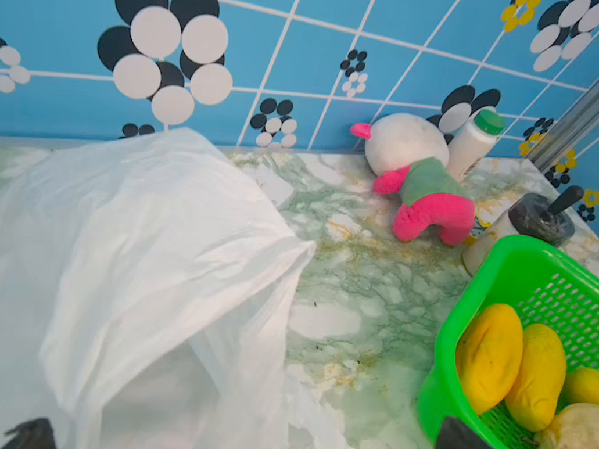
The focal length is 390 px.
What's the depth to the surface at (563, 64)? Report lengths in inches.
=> Roughly 26.8 in from the viewpoint.
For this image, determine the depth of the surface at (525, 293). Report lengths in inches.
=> That's 19.1 in.
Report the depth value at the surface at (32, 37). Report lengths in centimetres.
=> Roughly 36.3 cm from the viewpoint.
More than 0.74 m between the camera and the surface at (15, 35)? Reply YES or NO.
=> NO
